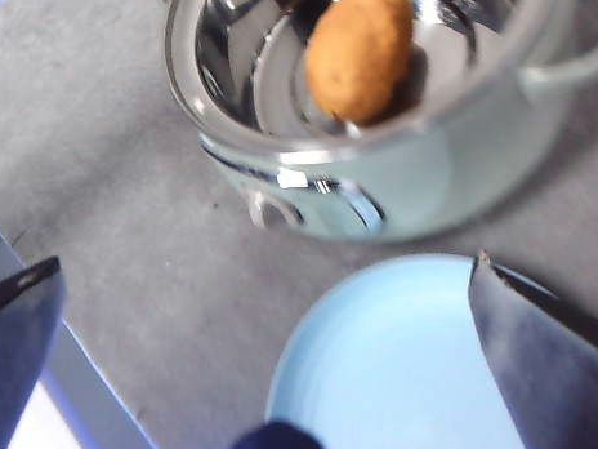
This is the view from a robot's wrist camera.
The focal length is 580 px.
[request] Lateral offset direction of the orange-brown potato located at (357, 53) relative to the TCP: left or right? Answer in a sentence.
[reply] The orange-brown potato located at (357, 53) is positioned to the gripper's right.
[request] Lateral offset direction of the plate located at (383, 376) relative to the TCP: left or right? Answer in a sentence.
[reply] The plate located at (383, 376) is positioned to the gripper's right.
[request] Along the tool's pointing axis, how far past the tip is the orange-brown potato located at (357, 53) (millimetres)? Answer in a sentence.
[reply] The gripper's remaining advance to be level with the orange-brown potato located at (357, 53) is 238 mm.
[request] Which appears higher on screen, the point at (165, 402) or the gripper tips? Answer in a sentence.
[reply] The gripper tips are higher in the image.
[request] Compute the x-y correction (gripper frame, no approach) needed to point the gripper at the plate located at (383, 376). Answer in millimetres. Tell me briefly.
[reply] Go 70 mm right and 178 mm down.
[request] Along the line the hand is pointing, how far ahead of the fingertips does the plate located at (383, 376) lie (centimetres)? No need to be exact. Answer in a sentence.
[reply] Counting only the direction the gripper points, the plate located at (383, 376) is ahead of the jaw tips by 17 cm.
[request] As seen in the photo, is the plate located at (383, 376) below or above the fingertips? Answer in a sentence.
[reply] The plate located at (383, 376) appears below the fingertips in the photo.
